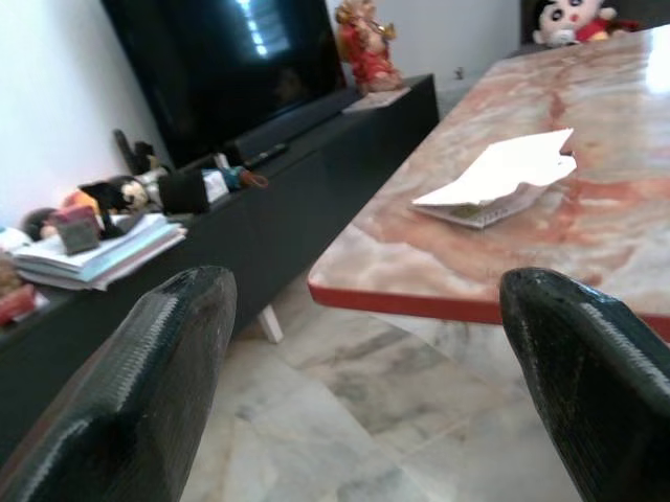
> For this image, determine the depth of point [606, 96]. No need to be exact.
approximately 52 centimeters
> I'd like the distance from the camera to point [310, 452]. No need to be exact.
approximately 103 centimeters
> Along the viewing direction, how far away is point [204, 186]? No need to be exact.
approximately 102 centimeters
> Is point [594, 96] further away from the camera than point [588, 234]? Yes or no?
yes
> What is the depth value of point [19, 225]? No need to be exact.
approximately 105 centimeters
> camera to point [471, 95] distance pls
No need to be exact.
approximately 72 centimeters
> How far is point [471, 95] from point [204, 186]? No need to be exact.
approximately 63 centimeters
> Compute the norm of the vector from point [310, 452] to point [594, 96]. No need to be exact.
approximately 93 centimeters
